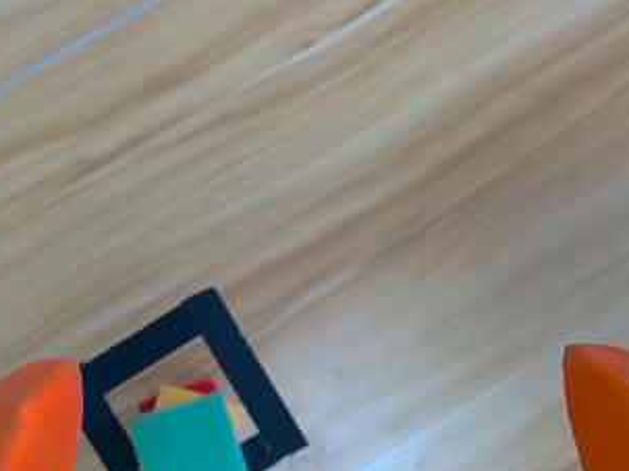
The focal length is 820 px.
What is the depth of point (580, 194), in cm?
46.4
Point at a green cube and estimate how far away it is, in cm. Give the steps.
Pixel: (187, 459)
Edges: (142, 468), (238, 441)
Size in the image = sqrt((238 - 142)**2 + (468 - 441)**2) = 100 px
Real size ~ 4.0 cm
Depth = focal length * real size / size in the image = 820 * 4.0 / 100 = 32.8 cm
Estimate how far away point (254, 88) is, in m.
0.456
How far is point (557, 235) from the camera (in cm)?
46.3
